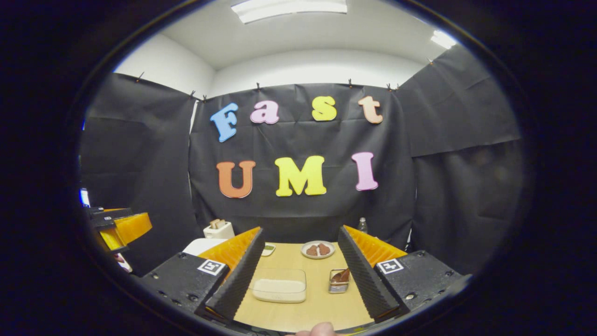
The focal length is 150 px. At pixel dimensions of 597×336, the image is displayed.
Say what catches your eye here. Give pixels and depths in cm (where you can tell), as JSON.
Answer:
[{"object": "chopstick holder", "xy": [338, 281], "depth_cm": 39.8}, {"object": "cooker", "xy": [200, 245], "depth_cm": 46.8}, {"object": "plate", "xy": [318, 249], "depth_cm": 77.8}, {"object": "rice box", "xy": [280, 284]}]

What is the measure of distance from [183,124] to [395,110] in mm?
1890

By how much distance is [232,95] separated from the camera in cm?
110.8

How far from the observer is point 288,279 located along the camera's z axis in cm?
49.7

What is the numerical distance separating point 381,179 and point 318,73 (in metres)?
1.374

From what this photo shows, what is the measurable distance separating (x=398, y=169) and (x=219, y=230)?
136.7 cm

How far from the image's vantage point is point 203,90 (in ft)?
4.343

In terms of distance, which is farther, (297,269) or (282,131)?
(282,131)

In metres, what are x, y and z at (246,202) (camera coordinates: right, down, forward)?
(-0.387, 0.262, 1.031)

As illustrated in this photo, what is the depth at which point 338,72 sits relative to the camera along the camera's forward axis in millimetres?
1286

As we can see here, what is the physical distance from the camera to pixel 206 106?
1.010 metres

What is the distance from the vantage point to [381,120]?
112.5 cm

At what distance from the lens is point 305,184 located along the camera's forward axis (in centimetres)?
106.5

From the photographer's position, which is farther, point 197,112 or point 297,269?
point 197,112

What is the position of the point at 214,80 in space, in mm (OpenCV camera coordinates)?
(-1096, -1319, 1349)

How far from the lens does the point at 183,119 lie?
0.881 meters

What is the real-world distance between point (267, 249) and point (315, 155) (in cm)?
80.8
